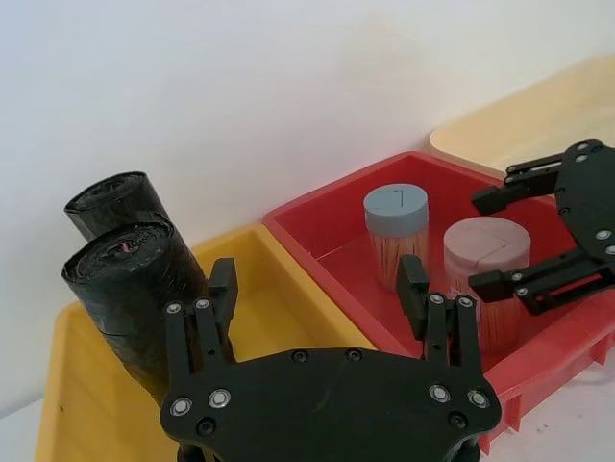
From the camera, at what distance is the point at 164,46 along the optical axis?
272 mm

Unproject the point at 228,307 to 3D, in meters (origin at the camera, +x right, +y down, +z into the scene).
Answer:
(-0.031, 0.030, 0.149)

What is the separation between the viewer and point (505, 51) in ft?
1.435

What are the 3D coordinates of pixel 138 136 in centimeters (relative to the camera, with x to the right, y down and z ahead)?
(-12.9, -7.4, 28.8)

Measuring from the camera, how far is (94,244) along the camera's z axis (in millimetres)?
165

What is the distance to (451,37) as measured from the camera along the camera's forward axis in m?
0.392

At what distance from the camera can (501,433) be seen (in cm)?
22.2

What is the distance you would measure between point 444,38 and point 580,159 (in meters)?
0.266

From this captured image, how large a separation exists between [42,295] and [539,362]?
343mm

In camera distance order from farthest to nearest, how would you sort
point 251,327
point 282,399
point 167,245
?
1. point 251,327
2. point 167,245
3. point 282,399

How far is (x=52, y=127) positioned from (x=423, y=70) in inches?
13.34

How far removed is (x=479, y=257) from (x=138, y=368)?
0.192 meters

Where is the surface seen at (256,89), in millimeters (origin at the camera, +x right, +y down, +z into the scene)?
(-42, -119, 317)

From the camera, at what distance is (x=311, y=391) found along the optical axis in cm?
10.2

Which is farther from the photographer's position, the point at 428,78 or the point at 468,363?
the point at 428,78

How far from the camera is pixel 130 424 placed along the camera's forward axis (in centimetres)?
27.5

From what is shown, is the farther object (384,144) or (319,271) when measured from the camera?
(384,144)

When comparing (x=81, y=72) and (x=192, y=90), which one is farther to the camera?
(x=192, y=90)

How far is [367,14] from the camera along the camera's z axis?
33.9 centimetres

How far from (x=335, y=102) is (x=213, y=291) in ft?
0.853

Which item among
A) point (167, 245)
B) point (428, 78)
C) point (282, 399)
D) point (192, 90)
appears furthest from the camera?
point (428, 78)

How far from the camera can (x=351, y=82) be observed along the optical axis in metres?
0.356

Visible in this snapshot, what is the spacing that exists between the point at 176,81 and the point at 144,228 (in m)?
0.164
